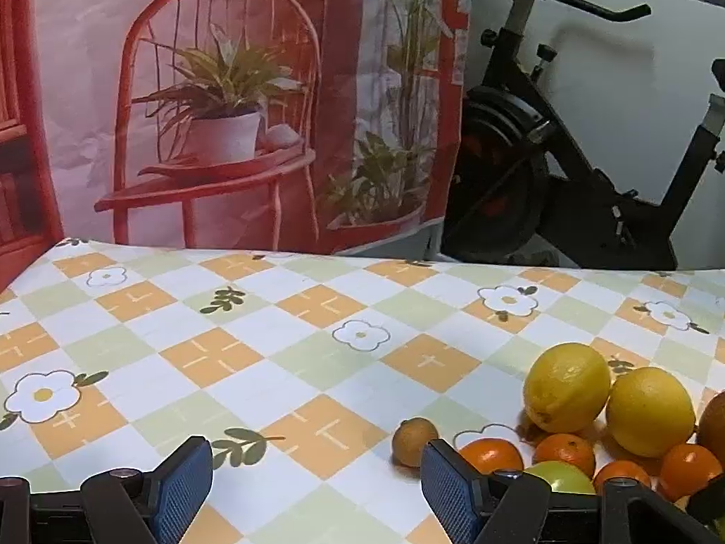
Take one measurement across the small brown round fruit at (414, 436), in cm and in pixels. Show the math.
Physical size ≈ 2.9 cm
Edges: (398, 463), (426, 419)
Apparent size = sqrt((426 - 398)^2 + (463 - 419)^2) = 52 px
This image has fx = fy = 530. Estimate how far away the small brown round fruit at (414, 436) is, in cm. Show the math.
Distance from the camera = focal length * physical size / apparent size = 530 * 2.9 / 52 = 29.6 cm
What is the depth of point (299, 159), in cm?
100.3
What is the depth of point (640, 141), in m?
1.240
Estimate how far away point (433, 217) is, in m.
1.399
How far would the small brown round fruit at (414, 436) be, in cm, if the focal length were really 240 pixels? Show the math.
Distance from the camera = focal length * physical size / apparent size = 240 * 2.9 / 52 = 13.4 cm
